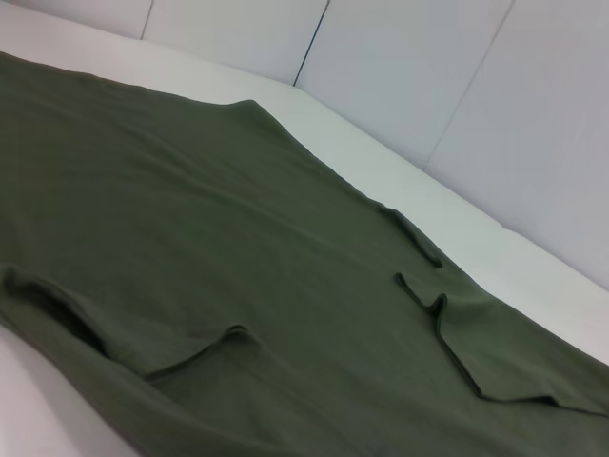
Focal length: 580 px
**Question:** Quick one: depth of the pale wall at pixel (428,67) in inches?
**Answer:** 42.3

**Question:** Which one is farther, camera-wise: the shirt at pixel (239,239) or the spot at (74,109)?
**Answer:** spot at (74,109)

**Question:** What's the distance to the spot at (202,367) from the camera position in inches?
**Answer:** 12.0

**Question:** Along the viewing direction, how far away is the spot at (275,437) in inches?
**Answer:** 11.2

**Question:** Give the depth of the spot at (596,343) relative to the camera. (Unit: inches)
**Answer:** 24.5

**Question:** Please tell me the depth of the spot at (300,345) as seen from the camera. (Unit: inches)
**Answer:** 14.5

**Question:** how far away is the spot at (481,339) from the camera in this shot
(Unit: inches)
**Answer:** 19.4

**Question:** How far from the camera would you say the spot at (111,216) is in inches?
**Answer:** 16.4

